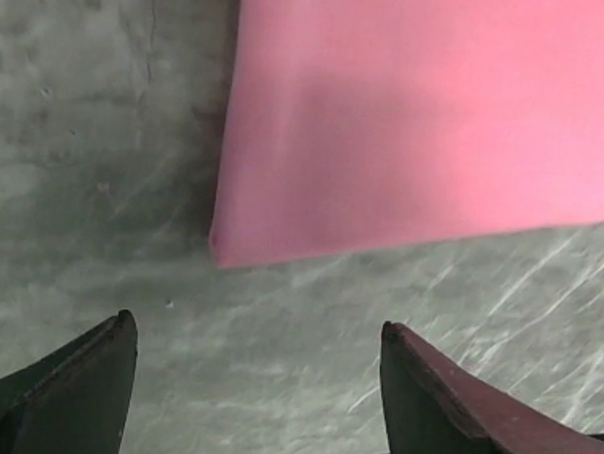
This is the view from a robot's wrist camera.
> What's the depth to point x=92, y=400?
The depth is 115 mm.
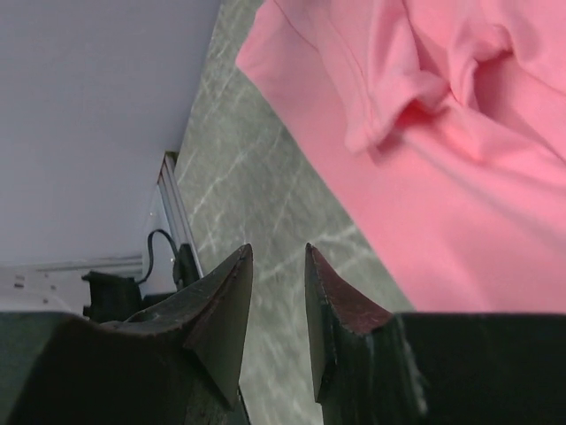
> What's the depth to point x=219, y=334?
The depth is 84 mm.
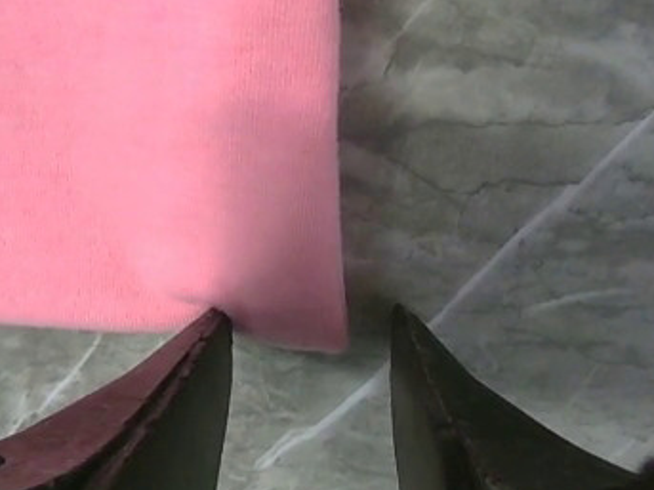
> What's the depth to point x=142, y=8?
The depth is 112 mm.
